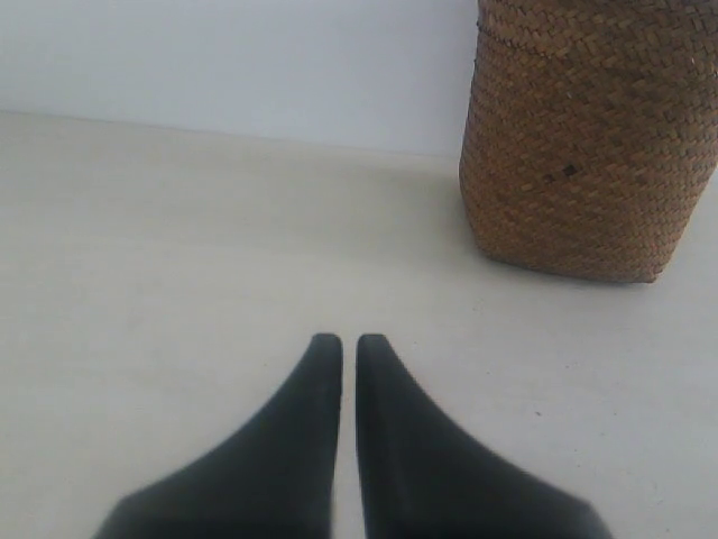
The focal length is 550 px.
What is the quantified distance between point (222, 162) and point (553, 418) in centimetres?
41.6

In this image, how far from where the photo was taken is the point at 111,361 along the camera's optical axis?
1.155ft

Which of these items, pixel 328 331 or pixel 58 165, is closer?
pixel 328 331

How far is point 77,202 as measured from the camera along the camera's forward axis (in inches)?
19.76

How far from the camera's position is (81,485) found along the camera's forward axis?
282mm

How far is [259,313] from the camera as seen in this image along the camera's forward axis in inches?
15.76

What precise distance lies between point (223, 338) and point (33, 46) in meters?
0.451

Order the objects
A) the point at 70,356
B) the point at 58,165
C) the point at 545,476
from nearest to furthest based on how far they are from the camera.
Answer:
the point at 545,476, the point at 70,356, the point at 58,165

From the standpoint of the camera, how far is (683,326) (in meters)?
0.432

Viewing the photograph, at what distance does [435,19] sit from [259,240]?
30.7 centimetres

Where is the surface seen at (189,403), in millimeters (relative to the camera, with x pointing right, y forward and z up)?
(-100, 330, -94)

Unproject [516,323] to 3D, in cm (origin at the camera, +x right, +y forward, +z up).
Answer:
(12.0, 41.5, -6.0)

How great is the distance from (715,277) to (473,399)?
287 mm

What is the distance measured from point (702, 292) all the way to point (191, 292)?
42.1cm

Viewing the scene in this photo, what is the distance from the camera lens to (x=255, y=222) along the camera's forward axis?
50.1 centimetres

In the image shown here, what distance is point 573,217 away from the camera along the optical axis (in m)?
0.443

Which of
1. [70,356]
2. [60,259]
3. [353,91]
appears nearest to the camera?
[70,356]

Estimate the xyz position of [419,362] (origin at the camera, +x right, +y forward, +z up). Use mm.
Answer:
(42, 374, -80)

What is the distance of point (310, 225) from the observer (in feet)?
1.667

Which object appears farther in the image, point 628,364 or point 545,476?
point 628,364

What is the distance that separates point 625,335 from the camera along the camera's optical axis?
416mm

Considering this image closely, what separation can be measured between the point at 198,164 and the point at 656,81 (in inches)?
16.80

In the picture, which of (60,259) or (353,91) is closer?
(60,259)
